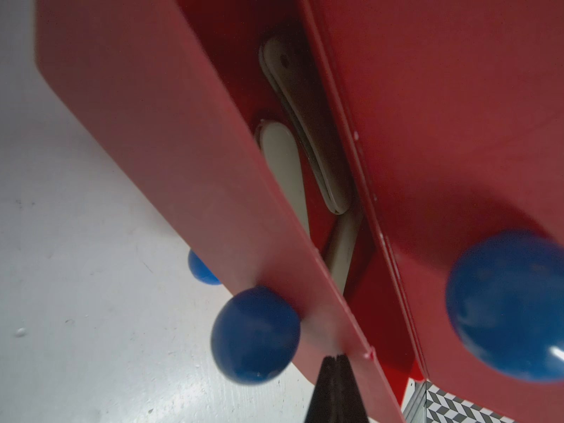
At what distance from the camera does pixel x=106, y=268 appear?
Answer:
15.3 cm
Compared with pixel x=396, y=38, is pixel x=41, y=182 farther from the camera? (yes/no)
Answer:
Yes
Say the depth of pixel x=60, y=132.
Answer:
14.1 cm
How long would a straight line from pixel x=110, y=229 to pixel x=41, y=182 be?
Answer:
3.5 cm
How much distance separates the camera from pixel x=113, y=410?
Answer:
15.4 cm
